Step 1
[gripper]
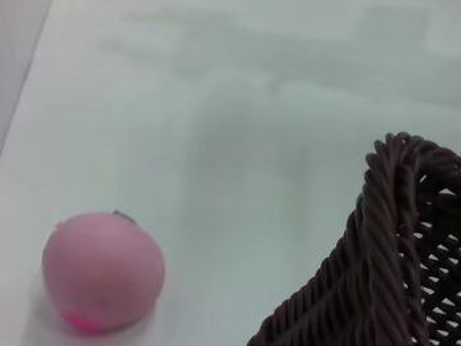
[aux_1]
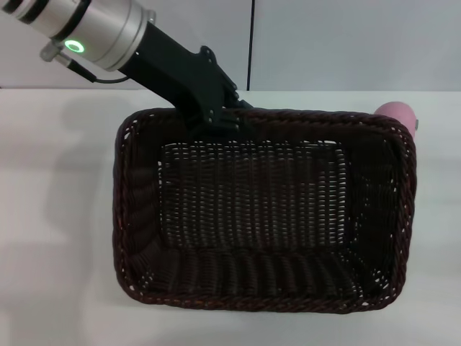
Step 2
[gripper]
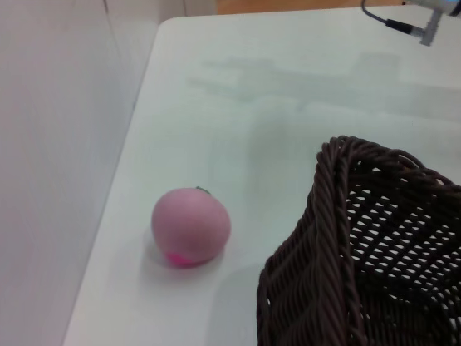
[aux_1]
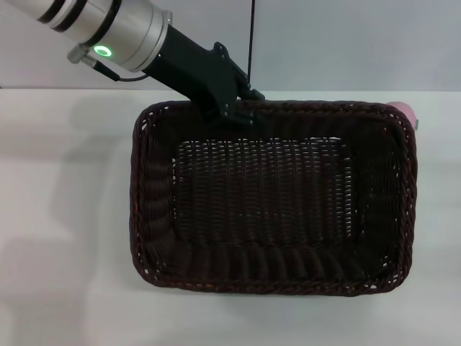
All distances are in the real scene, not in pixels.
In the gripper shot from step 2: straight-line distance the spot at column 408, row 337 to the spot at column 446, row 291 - 2.0 inches
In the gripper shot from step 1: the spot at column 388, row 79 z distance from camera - 25.1 inches
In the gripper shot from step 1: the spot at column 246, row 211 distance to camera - 21.1 inches
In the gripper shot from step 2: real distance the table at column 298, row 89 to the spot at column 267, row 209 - 7.9 inches
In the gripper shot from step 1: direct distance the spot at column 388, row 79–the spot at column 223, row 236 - 8.2 inches
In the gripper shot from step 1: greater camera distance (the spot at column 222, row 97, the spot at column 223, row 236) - the spot at column 222, row 97
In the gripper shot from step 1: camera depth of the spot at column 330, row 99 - 24.4 inches
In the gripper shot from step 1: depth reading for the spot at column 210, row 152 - 22.8 inches
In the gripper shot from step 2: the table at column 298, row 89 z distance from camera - 24.8 inches
